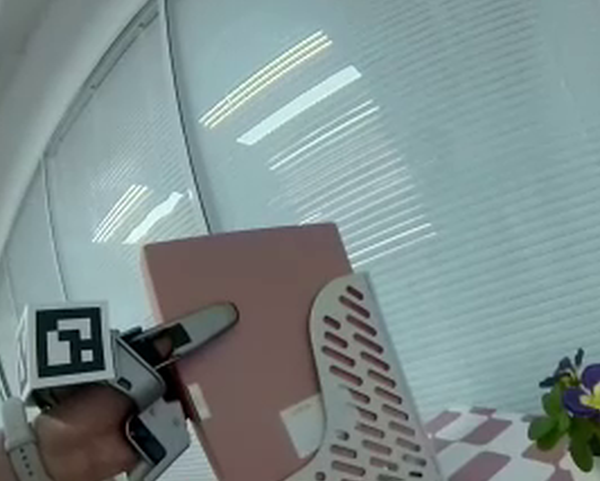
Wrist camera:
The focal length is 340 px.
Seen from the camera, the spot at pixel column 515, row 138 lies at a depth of 57 centimetres.
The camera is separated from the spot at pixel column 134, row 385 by 27 centimetres.
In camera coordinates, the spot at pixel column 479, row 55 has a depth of 63 centimetres.
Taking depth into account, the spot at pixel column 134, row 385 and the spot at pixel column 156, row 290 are 9 centimetres apart.
